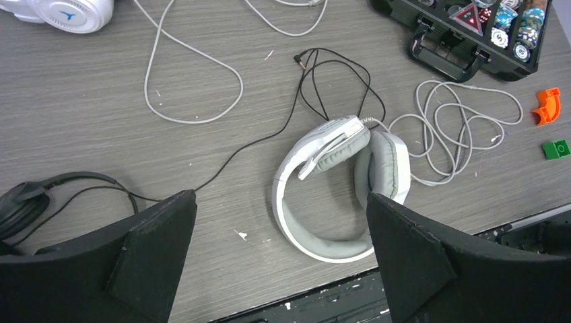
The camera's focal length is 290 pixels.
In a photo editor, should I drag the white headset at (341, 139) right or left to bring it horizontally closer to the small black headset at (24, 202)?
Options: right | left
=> left
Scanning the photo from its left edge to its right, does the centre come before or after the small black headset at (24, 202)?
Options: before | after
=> after
